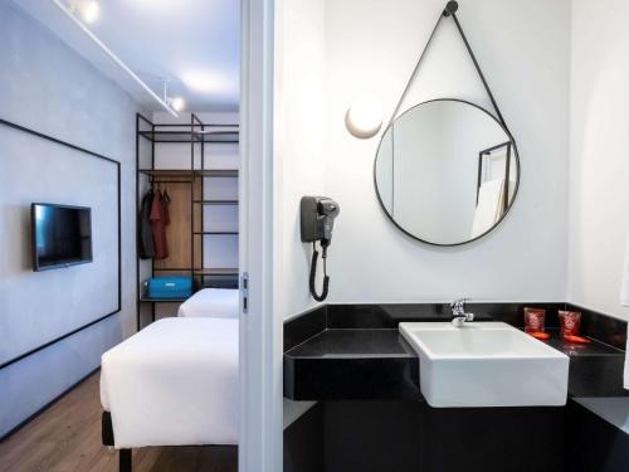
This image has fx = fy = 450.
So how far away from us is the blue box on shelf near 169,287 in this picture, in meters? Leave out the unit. 3.99
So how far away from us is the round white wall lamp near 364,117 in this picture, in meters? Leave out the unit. 1.68
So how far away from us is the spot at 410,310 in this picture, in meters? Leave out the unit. 1.74
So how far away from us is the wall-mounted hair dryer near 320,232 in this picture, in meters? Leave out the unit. 1.54
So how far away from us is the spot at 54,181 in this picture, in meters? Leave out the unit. 2.69
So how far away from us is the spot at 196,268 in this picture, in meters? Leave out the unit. 4.22
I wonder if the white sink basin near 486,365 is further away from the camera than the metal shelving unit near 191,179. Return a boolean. false
